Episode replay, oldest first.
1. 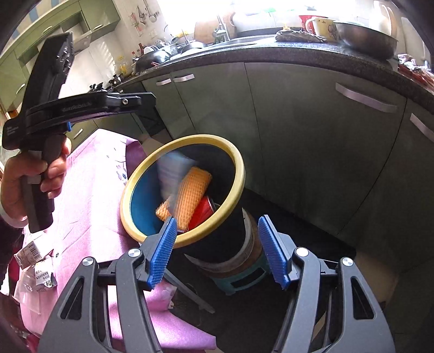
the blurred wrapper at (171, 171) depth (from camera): 37 cm
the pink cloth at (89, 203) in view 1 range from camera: 24 cm
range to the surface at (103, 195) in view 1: 27 cm
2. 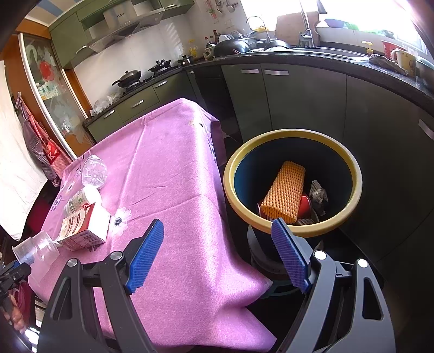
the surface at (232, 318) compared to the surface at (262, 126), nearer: the surface at (232, 318)
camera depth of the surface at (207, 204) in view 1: 34 cm
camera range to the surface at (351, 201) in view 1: 40 cm
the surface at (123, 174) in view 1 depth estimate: 41 cm
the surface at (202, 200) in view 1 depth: 34 cm
